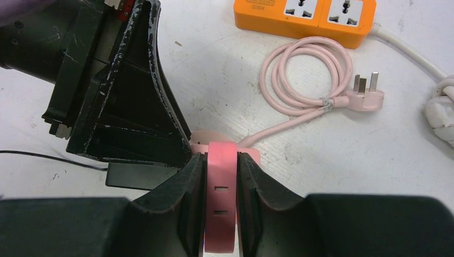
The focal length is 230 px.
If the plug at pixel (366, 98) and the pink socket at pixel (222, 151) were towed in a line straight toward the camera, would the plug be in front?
No.

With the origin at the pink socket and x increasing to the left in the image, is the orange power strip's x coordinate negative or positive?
Negative.

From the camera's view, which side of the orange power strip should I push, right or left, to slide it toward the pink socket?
Right.

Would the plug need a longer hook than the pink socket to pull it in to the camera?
Yes.

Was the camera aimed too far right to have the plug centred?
No.

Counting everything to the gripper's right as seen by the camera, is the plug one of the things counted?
Yes.

